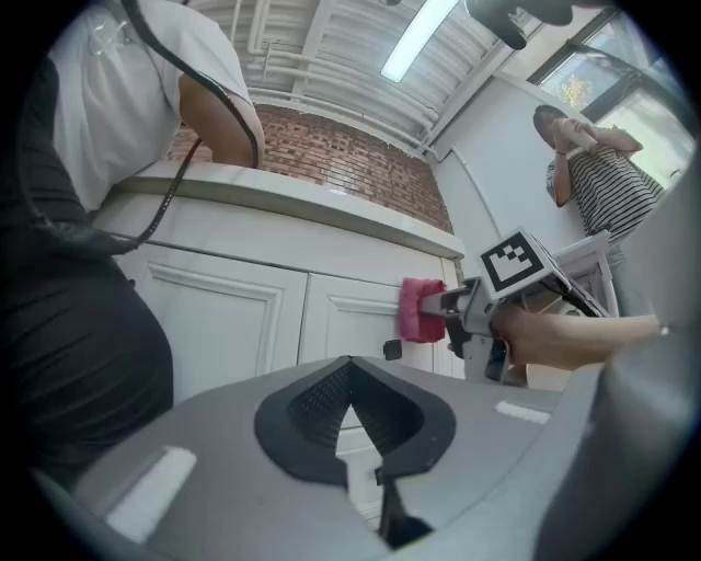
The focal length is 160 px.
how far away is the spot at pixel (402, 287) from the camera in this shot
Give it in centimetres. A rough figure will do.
Close to 29 cm.
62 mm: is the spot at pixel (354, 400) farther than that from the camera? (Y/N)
Y
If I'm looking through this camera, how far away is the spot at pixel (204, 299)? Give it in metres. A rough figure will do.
Approximately 0.17 m.
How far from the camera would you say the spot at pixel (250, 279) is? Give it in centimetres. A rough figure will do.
20 cm from the camera.
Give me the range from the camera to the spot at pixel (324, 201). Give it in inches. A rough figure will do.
Roughly 9 in from the viewpoint.
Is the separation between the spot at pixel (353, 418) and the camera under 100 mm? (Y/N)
N
